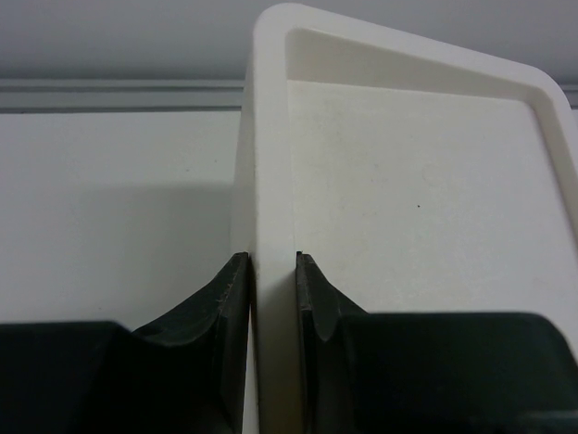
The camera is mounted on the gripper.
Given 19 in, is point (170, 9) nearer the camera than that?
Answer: yes
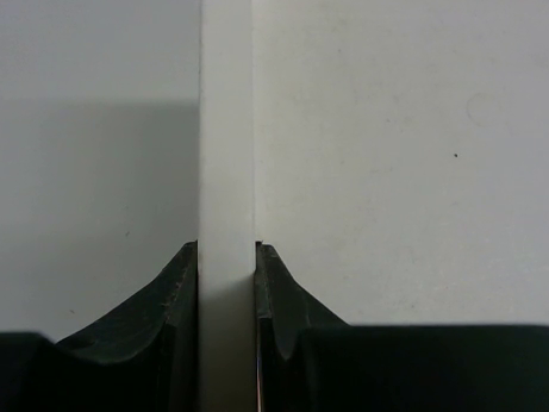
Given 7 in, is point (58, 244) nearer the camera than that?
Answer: no
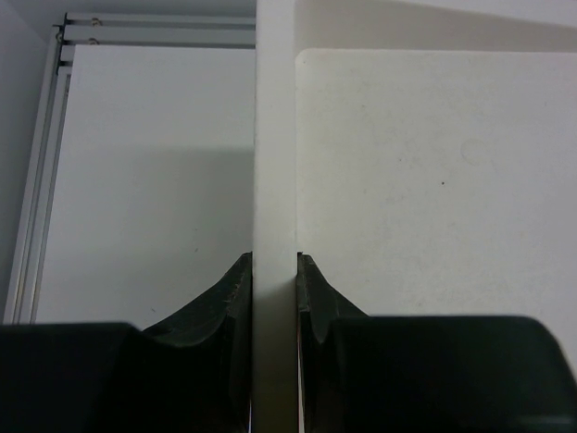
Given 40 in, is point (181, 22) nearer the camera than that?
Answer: yes
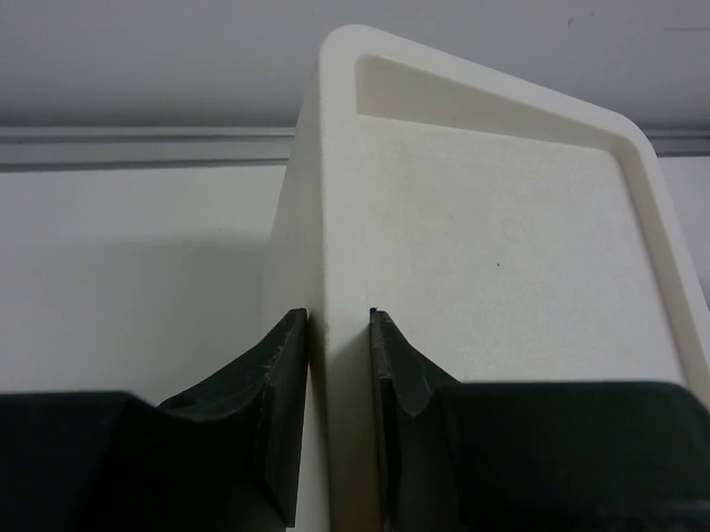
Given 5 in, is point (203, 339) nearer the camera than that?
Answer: no
